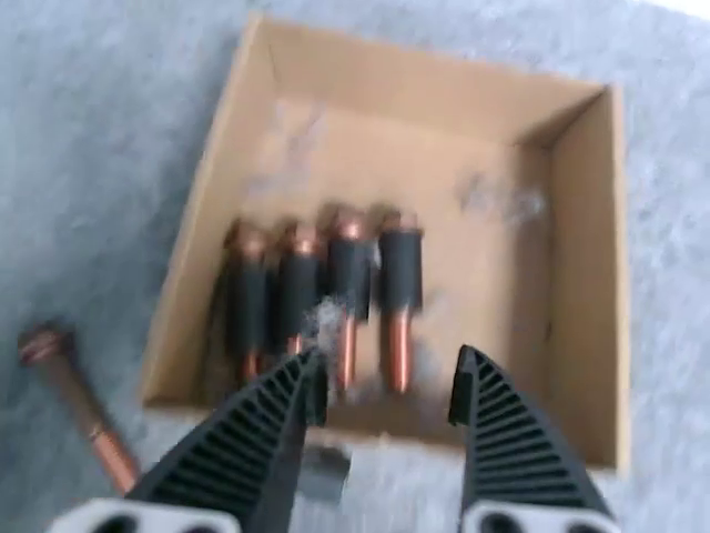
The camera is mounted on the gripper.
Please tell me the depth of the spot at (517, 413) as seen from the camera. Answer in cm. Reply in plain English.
Close to 10.1 cm.

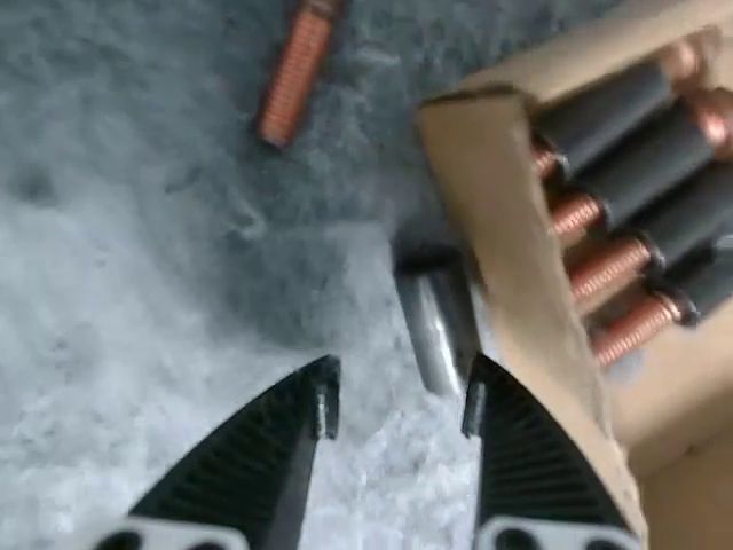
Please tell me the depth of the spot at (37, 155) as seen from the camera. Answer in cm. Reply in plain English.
Close to 10.6 cm.

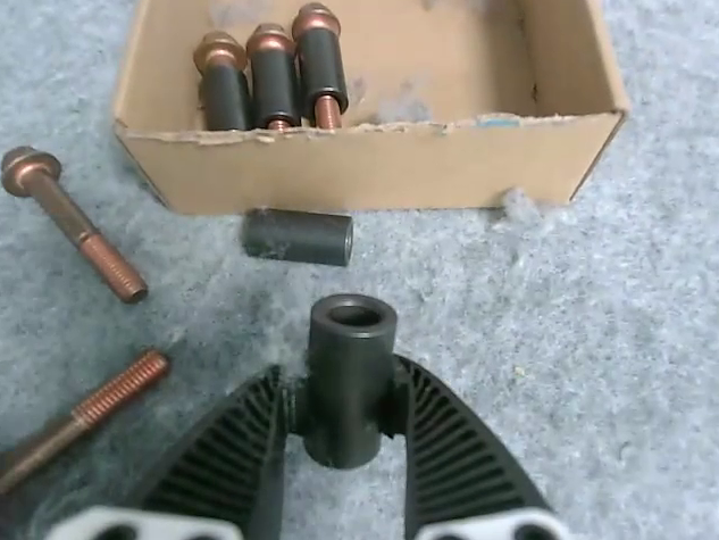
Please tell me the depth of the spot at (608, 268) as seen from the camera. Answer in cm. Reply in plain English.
Close to 17.9 cm.

